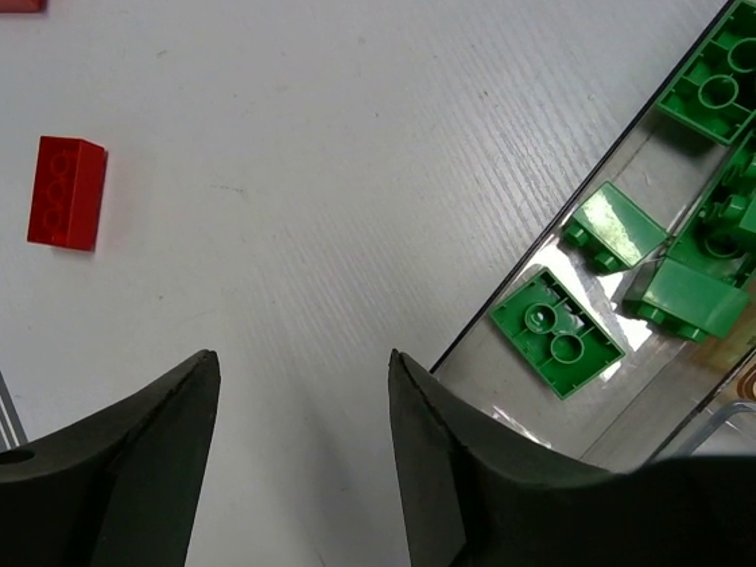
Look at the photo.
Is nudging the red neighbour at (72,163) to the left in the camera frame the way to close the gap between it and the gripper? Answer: no
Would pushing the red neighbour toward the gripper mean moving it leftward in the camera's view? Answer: no
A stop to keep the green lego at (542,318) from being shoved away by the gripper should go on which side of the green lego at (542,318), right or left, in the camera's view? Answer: right
